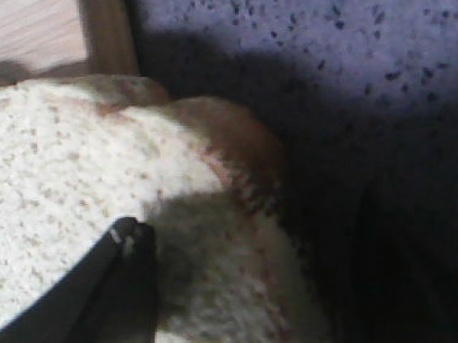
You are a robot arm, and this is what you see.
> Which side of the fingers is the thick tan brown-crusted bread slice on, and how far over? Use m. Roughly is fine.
Best guess: 0.05 meters to the left.
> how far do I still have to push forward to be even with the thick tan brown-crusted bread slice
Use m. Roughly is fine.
I'd say 0.03 meters.
